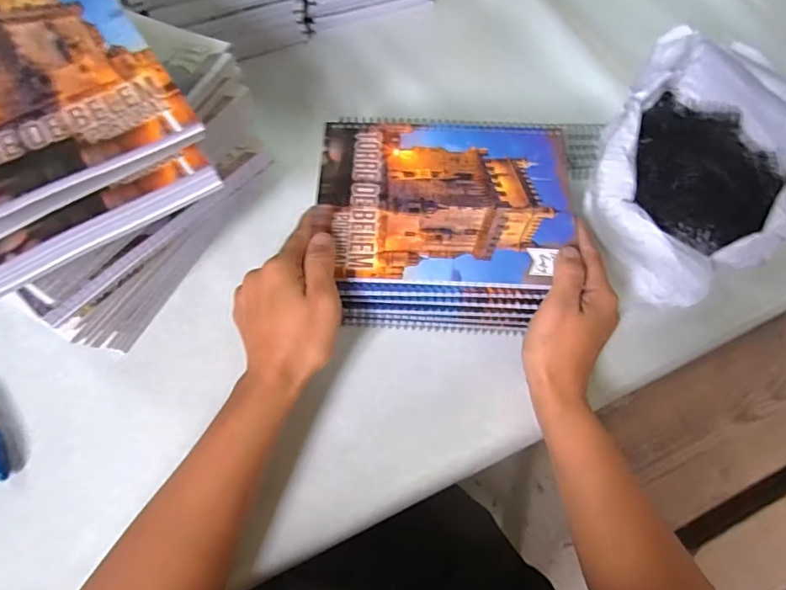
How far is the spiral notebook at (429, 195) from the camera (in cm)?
38.3
